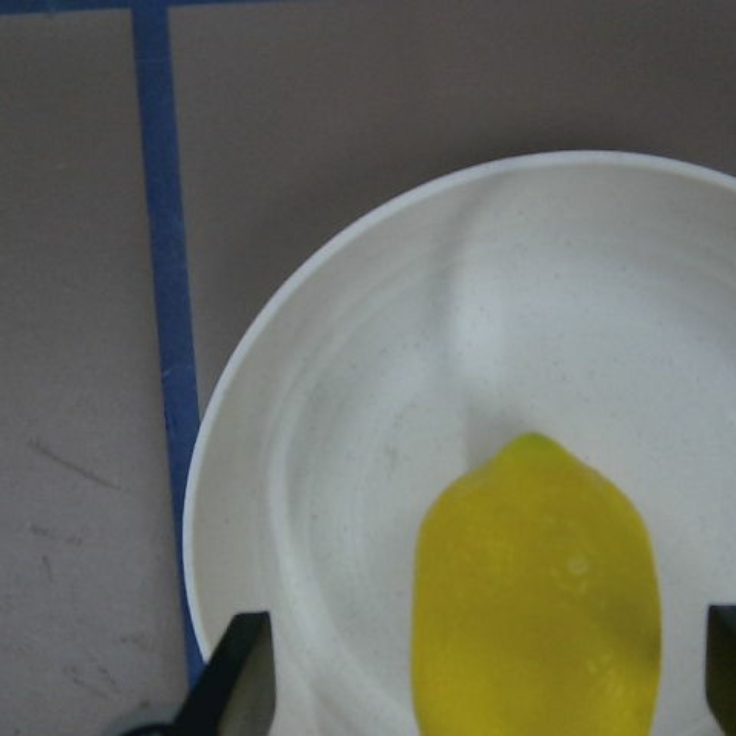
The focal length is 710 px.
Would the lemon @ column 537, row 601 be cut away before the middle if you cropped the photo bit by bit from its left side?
no

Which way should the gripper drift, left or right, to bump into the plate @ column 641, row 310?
right

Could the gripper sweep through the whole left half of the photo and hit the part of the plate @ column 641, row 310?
no

